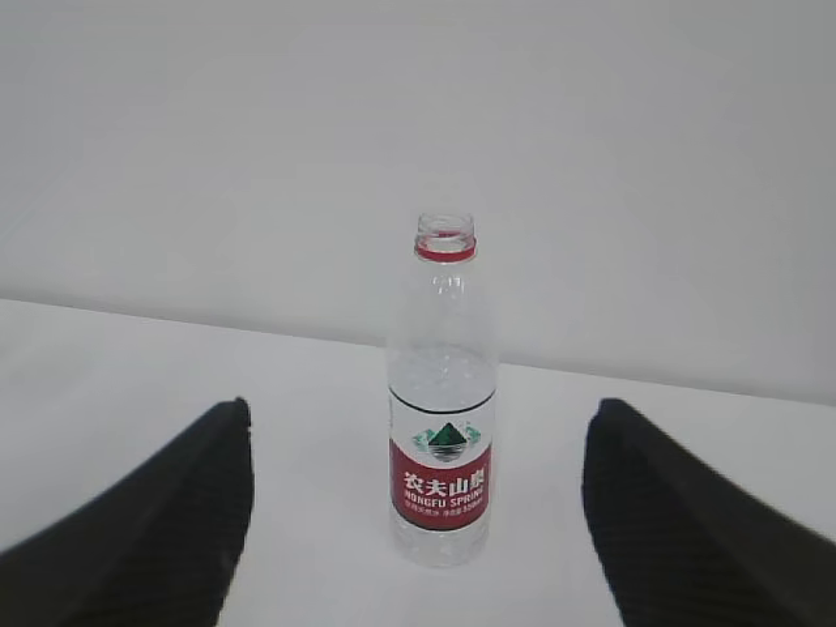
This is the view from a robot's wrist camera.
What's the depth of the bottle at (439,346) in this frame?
~33.6 cm

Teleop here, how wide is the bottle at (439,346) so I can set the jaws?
~5.8 cm

